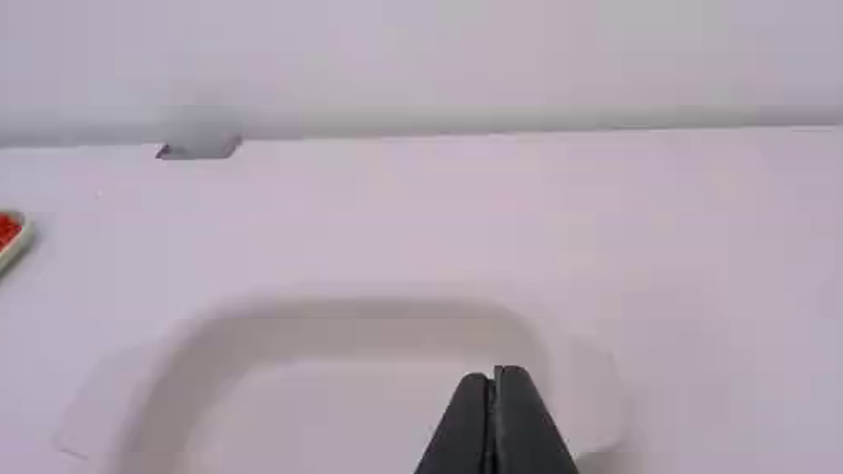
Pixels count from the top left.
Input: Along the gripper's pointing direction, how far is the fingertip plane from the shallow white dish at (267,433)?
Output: Something like 15.7cm.
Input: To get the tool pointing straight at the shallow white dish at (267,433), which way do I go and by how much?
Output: Roughly 11.0cm to the left and 18.2cm down.
